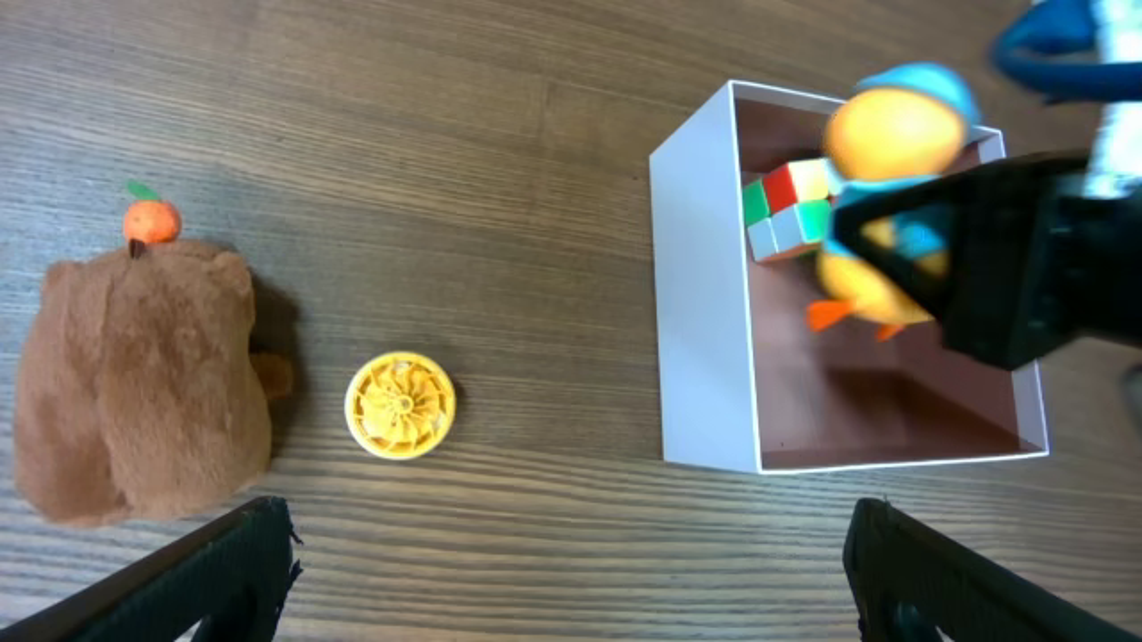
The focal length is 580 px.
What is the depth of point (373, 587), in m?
0.281
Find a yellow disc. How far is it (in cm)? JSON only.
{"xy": [402, 393], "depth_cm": 27.4}
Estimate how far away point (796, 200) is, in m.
0.306
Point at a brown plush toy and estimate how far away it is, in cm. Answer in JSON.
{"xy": [145, 384], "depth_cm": 19.5}
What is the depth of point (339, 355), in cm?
29.3
